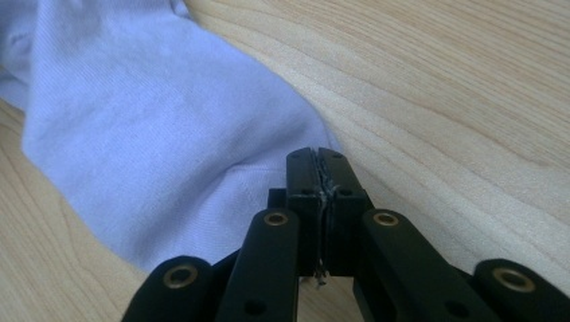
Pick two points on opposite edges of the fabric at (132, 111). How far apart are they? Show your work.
True size ≈ 9.7 cm
Opposite edges: (57, 186), (212, 33)
Apparent size = sqrt((212 - 57)^2 + (186 - 33)^2) = 218 px
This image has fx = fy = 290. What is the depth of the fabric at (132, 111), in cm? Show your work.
Distance = focal length * true size / apparent size = 290 * 9.7 / 218 = 12.9 cm
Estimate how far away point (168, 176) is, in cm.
11.0
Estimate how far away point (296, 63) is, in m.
0.132
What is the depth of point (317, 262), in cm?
8.3
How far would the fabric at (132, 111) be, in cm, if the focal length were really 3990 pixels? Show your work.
Distance = focal length * true size / apparent size = 3990 * 9.7 / 218 = 177.5 cm
